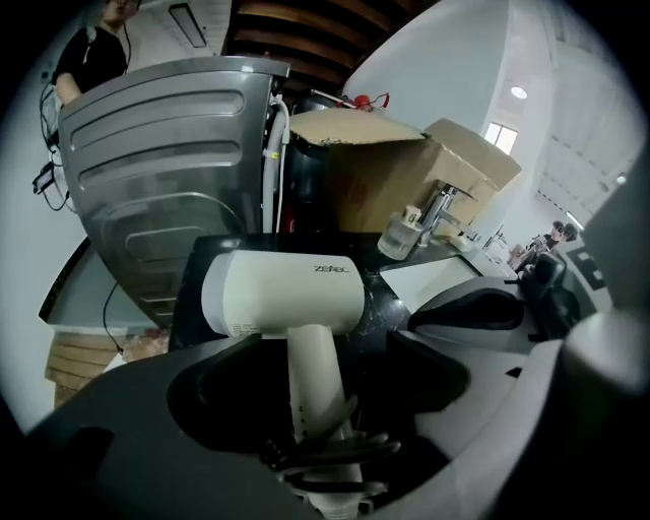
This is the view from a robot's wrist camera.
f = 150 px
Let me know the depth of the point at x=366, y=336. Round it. 16 centimetres
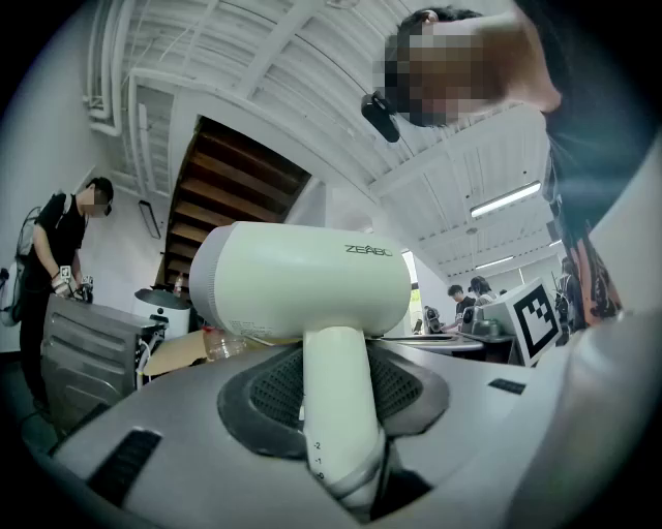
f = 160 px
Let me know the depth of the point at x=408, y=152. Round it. 139 centimetres
